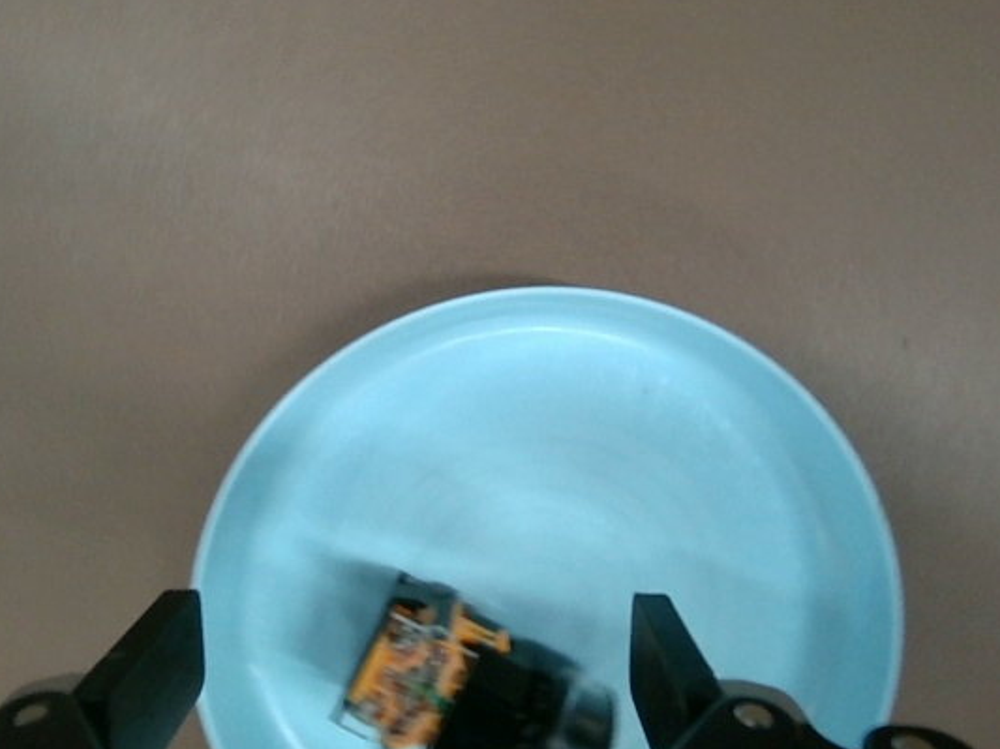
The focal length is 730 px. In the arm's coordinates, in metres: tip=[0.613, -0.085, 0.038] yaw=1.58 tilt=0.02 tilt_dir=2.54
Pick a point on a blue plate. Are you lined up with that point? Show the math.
Blue plate: pixel (738, 462)
Where the gripper would land: (423, 570)
Error right in the image ≈ 0.086 m
Error up in the image ≈ 0.030 m
Image right, in the arm's axes = (cos(yaw), sin(yaw)) = (cos(1.58), sin(1.58)) = (-0.009, 1.000)
Image up, in the arm's axes = (-sin(yaw), cos(yaw)) = (-1.000, -0.009)
Move = error right × image right + error up × image up = 0.086 × (-0.009, 1.000) + 0.030 × (-1.000, -0.009) = (-0.031, 0.086) m
New position = tip + move = (0.613, -0.085) + (-0.031, 0.086) = (0.582, 0.001) m
Length of the move = √((-0.031)² + 0.086²) = 0.091 m
Lined up (within 0.02 m)? 0.091 ≥ 0.02, so no
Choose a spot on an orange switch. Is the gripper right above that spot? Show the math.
Orange switch: pixel (466, 703)
Where the gripper would land: (423, 570)
Error right in the image ≈ 0.011 m
Error up in the image ≈ -0.024 m
Image right, in the arm's axes = (cos(yaw), sin(yaw)) = (cos(1.58), sin(1.58)) = (-0.009, 1.000)
Image up, in the arm's axes = (-sin(yaw), cos(yaw)) = (-1.000, -0.009)
Move = error right × image right + error up × image up = 0.011 × (-0.009, 1.000) + (-0.024) × (-1.000, -0.009) = (0.024, 0.011) m
New position = tip + move = (0.613, -0.085) + (0.024, 0.011) = (0.637, -0.074) m
Length of the move = √(0.024² + 0.011²) = 0.026 m
Lined up (within 0.02 m)? 0.026 ≥ 0.02, so no
